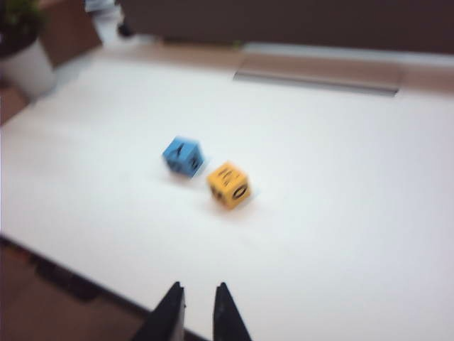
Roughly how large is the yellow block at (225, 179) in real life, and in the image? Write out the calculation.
Real size ≈ 6.6 cm
Edges: (217, 169), (241, 200)
Size in pixels = √((241 − 217)² + (200 − 169)²) = 39 px
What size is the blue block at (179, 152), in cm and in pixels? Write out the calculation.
Real size ≈ 6.9 cm
Edges: (168, 144), (199, 167)
Size in pixels = √((199 − 168)² + (167 − 144)²) = 39 px
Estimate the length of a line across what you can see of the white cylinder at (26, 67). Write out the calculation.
Real size ≈ 11.9 cm
Edges: (18, 51), (41, 93)
Size in pixels = √((41 − 18)² + (93 − 51)²) = 48 px
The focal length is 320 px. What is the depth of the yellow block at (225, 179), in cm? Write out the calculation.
Depth = focal length × real size ÷ size in pixels = 320 × 6.6 ÷ 39 = 54.2 cm
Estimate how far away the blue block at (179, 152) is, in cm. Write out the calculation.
Depth = focal length × real size ÷ size in pixels = 320 × 6.9 ÷ 39 = 56.6 cm
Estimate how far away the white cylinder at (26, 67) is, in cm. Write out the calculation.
Depth = focal length × real size ÷ size in pixels = 320 × 11.9 ÷ 48 = 79.3 cm
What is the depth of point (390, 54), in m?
0.751
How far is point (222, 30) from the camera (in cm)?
86.4
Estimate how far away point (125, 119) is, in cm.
76.5
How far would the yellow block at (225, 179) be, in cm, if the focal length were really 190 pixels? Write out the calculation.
Depth = focal length × real size ÷ size in pixels = 190 × 6.6 ÷ 39 = 32.2 cm
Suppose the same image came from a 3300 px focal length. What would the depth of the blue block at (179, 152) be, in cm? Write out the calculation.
Depth = focal length × real size ÷ size in pixels = 3300 × 6.9 ÷ 39 = 583.8 cm
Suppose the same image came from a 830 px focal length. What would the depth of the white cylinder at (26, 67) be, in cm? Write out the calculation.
Depth = focal length × real size ÷ size in pixels = 830 × 11.9 ÷ 48 = 205.8 cm
